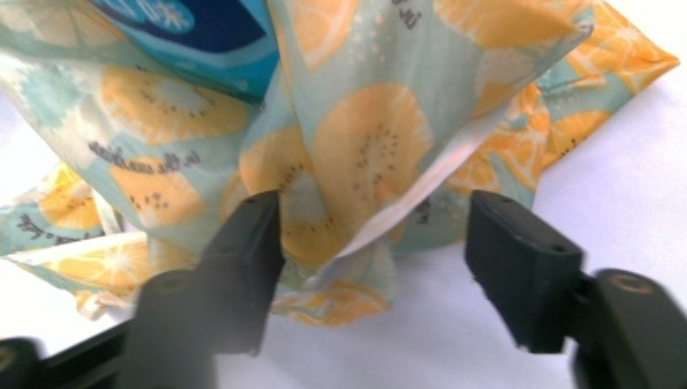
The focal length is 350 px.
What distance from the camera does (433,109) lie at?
0.294 ft

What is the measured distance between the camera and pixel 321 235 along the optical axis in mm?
111

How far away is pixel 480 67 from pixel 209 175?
8.5cm

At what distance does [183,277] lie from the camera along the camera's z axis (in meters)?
0.06

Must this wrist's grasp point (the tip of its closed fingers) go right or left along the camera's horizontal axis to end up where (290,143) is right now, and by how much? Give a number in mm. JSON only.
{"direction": "left", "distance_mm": 24}

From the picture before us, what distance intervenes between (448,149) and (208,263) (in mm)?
65

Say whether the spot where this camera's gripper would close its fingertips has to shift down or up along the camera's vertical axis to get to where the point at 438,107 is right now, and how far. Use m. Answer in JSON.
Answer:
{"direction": "up", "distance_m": 0.028}

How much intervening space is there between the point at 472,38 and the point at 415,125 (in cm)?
2.4

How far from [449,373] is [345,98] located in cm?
13.1

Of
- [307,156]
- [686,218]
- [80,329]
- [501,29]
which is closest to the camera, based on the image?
[501,29]

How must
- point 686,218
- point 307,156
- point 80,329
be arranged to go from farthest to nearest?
point 80,329
point 686,218
point 307,156

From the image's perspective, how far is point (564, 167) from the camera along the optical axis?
16.1cm

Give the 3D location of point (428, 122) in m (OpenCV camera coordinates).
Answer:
(0.022, -0.019, 0.091)

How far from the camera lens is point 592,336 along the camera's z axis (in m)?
0.06

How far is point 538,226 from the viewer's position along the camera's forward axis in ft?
0.25

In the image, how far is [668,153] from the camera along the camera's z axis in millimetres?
155

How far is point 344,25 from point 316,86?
0.052ft

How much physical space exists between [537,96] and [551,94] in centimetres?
1.3

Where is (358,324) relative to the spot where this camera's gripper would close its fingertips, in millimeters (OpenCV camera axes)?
(-1, 54, 51)

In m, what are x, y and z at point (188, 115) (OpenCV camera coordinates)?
(-0.050, -0.026, 0.115)

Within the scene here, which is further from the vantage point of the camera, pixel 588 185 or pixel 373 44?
pixel 588 185

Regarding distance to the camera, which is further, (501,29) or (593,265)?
(593,265)

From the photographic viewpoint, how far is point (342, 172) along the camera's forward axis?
0.315ft

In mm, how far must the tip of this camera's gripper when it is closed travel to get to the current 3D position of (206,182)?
54

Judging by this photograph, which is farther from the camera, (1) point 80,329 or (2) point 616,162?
(1) point 80,329

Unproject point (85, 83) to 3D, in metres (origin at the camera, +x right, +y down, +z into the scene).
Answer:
(-0.079, -0.034, 0.107)

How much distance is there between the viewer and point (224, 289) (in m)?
0.06
